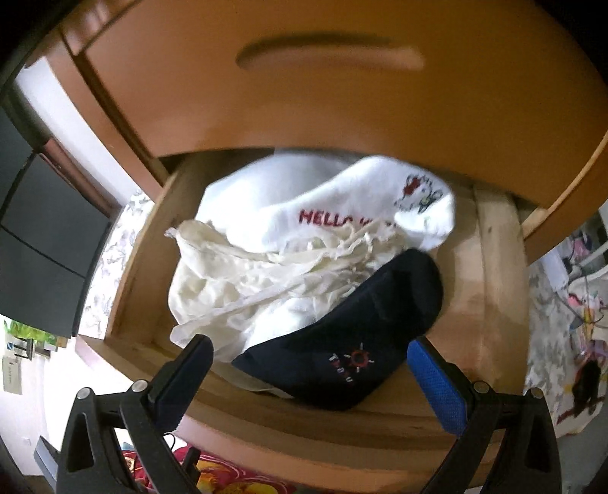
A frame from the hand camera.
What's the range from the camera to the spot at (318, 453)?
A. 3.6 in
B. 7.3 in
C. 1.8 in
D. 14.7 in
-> A
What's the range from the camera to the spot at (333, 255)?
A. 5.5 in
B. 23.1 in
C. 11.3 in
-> A
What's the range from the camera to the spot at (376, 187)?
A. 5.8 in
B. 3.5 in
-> A
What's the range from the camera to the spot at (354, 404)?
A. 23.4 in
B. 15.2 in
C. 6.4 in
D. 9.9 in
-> C
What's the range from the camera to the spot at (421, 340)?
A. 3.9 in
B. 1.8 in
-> A
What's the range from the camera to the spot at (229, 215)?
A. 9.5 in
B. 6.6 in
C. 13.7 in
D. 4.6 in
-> B
